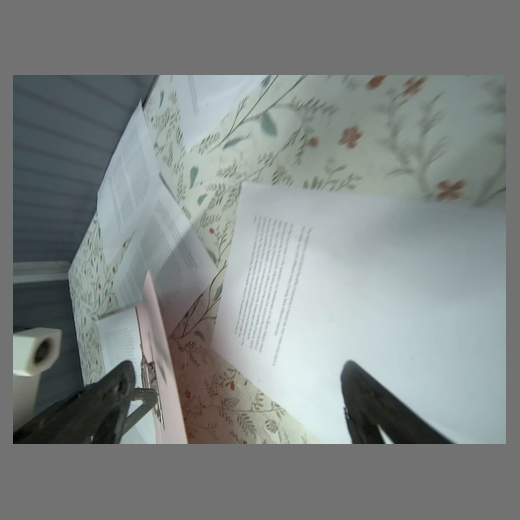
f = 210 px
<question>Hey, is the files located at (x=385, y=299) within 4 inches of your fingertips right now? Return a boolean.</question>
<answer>False</answer>
